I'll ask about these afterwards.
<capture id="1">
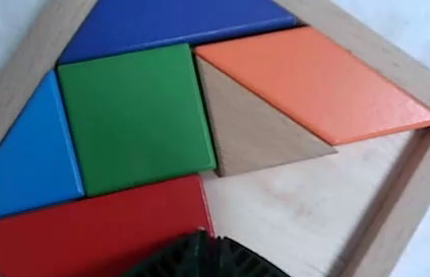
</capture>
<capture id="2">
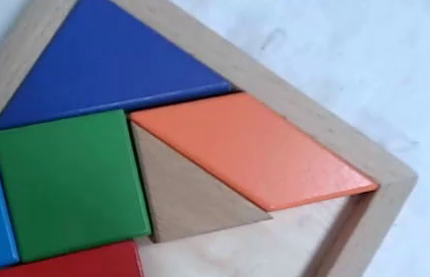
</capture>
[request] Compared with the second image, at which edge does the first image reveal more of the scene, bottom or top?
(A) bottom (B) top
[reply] A
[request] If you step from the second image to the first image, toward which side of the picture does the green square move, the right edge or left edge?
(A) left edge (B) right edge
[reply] B
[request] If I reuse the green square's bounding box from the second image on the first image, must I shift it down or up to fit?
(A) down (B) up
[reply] B
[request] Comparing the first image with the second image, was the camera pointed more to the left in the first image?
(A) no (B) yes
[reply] B
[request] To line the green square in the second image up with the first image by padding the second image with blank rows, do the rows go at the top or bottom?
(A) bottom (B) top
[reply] A
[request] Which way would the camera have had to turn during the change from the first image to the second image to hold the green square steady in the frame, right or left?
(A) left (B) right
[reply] A
